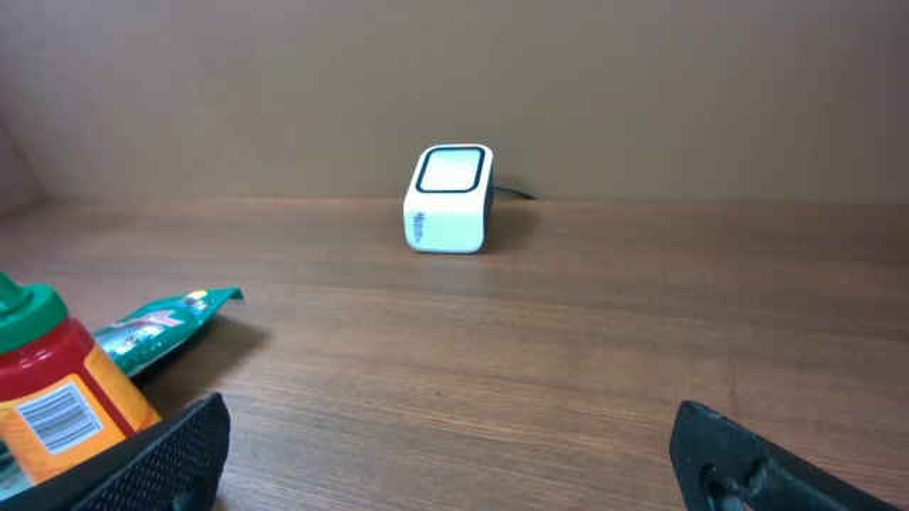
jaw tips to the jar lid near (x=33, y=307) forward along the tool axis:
118 millimetres
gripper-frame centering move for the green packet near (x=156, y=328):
238 millimetres left, 136 millimetres down
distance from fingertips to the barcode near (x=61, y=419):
242 millimetres
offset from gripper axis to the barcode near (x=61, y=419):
196 millimetres left, 100 millimetres down
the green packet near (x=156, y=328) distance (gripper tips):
362 millimetres
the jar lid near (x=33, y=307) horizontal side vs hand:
left
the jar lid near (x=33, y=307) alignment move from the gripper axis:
204 millimetres left, 45 millimetres down
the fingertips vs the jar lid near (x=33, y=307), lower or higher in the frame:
lower
